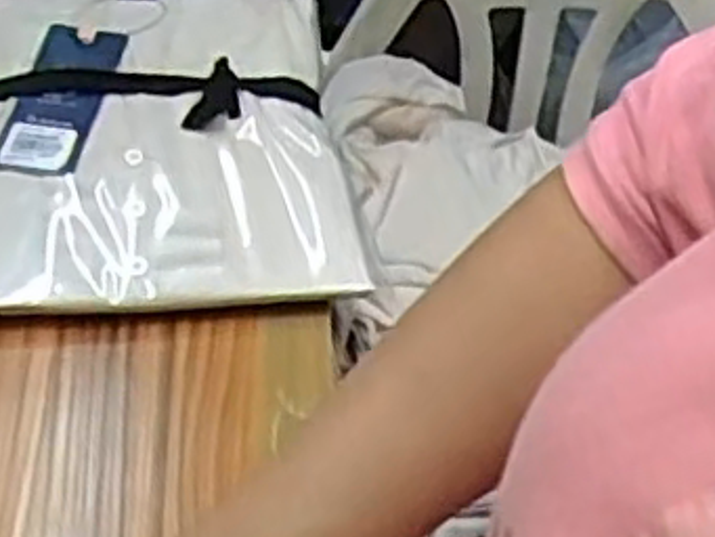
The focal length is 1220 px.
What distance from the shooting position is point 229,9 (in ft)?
2.419

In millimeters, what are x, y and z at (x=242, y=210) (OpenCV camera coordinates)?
(-59, -29, 615)

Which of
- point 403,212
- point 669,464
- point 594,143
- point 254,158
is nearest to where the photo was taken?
point 669,464

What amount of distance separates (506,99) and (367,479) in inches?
31.34

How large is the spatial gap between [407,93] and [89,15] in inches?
14.21

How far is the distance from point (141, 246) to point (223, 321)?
0.181 feet

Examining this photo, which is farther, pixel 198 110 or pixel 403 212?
pixel 403 212

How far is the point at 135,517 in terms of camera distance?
524 mm

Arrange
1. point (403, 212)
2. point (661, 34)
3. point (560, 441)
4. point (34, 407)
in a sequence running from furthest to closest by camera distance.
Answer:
1. point (661, 34)
2. point (403, 212)
3. point (34, 407)
4. point (560, 441)

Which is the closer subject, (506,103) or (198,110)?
(198,110)

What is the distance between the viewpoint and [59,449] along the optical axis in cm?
53.9

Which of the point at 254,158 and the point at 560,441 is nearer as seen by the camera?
the point at 560,441

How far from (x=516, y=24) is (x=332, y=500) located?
79.8cm

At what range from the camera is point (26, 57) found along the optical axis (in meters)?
0.683

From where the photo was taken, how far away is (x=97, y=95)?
0.652 meters

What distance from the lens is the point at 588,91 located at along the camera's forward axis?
1.159m

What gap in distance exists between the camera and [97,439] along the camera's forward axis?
0.547m

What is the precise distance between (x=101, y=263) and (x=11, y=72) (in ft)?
0.509

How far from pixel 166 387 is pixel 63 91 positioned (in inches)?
7.21

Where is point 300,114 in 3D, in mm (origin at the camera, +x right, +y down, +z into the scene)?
(-32, -86, 678)

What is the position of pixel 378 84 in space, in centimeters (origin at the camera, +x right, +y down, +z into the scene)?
(1.7, -15.2, 100.6)

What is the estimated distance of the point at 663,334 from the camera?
0.762 ft

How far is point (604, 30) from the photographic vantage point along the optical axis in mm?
1150
